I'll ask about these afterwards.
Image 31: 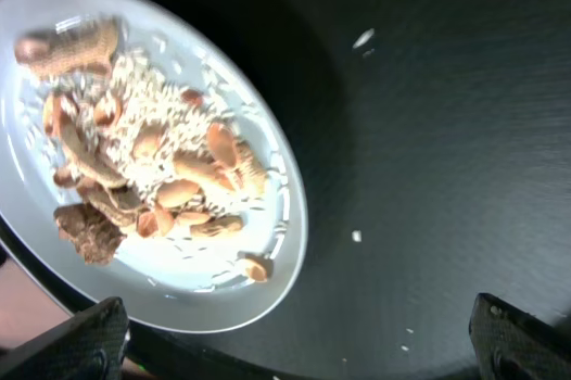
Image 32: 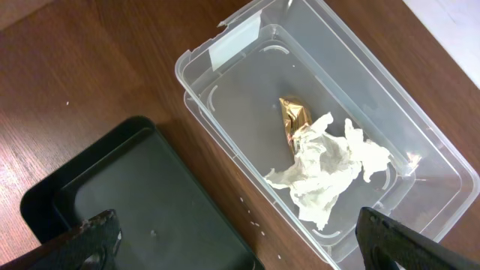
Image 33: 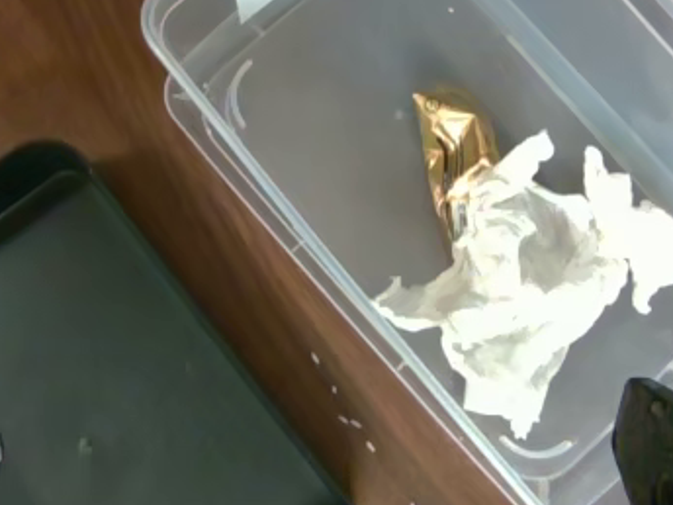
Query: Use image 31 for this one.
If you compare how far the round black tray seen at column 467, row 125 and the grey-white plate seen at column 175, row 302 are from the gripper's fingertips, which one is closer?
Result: The round black tray
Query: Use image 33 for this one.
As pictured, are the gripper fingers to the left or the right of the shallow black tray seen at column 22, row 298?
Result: Right
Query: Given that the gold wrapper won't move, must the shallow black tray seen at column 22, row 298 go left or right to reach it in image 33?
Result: Right
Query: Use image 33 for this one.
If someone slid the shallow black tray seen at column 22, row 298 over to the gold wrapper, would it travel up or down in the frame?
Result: Up
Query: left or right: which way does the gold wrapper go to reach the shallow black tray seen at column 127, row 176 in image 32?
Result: Left
